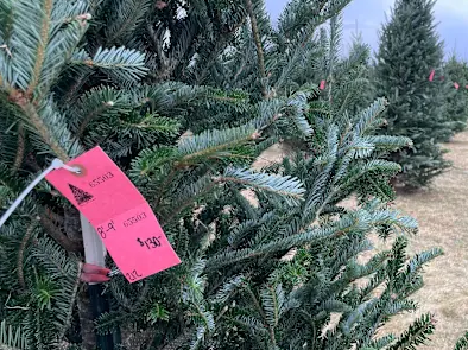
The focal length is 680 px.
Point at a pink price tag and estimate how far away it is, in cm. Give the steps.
Pixel: (117, 215)
Edges: (74, 159), (160, 271)
Apparent size = sqrt((160 - 74)**2 + (271 - 159)**2) = 141 px
Actual size ~ 12.8 cm
Distance = focal length * actual size / apparent size = 680 * 12.8 / 141 = 61.7 cm
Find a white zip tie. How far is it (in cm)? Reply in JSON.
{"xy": [24, 196], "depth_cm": 56.9}
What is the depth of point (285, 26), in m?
0.834
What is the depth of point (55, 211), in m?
0.711
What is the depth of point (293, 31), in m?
0.835
